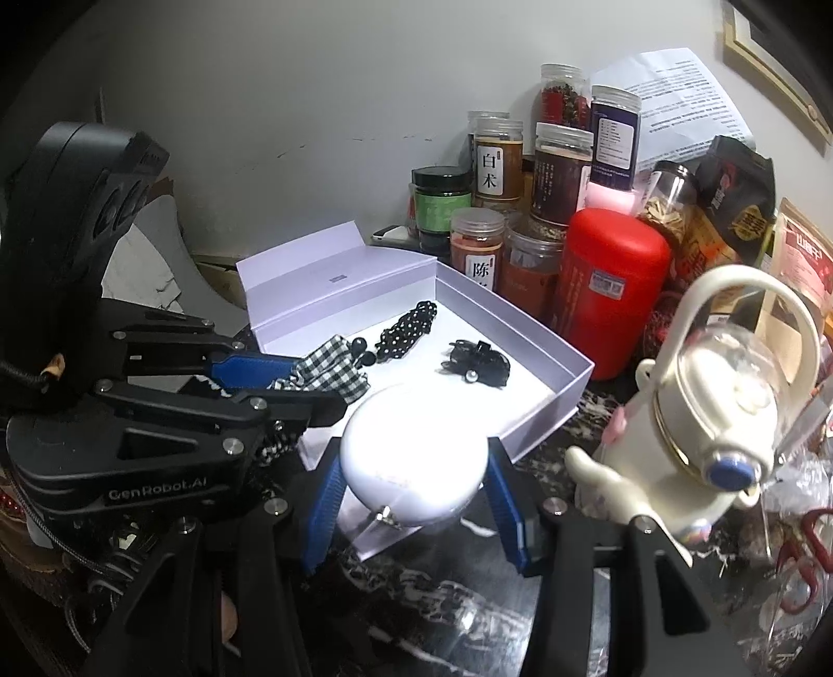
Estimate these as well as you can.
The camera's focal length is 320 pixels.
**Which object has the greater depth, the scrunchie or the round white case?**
scrunchie

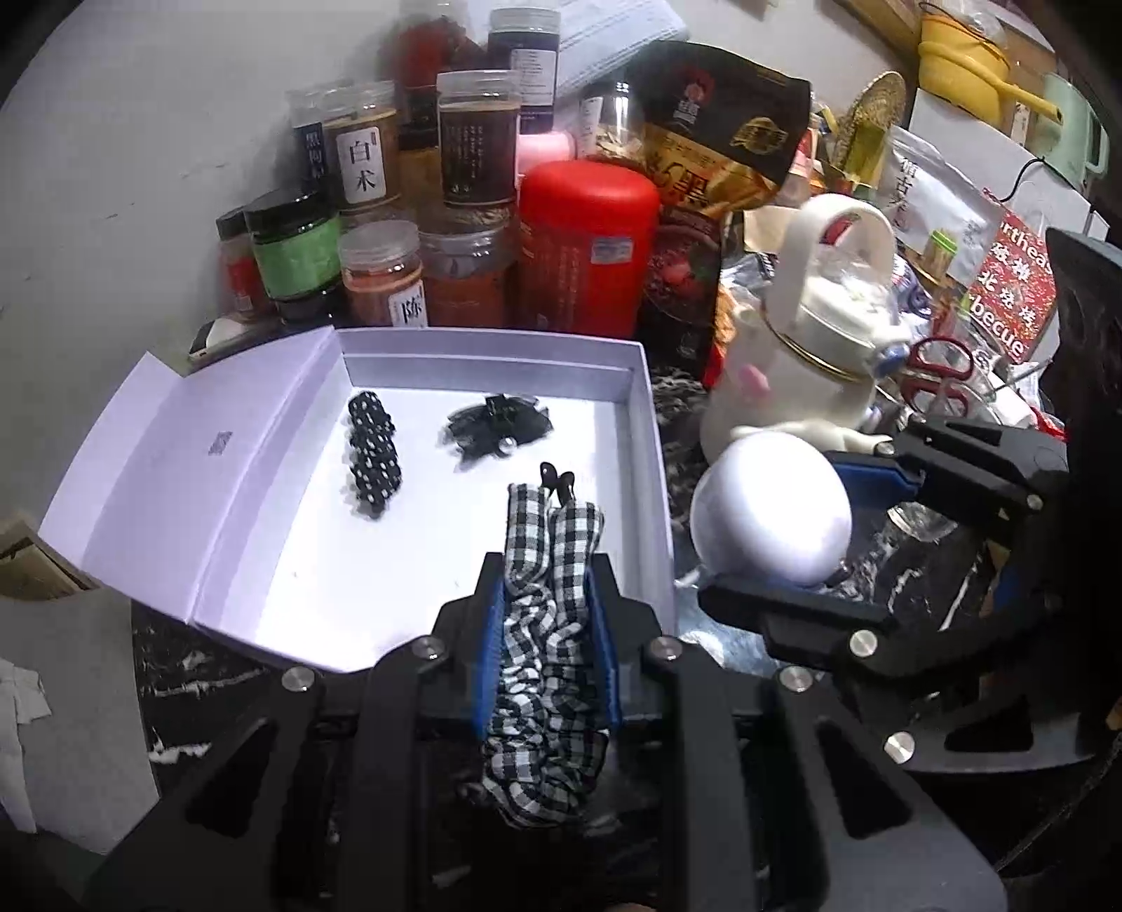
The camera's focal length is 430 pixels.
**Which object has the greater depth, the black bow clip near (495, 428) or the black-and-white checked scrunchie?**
black bow clip

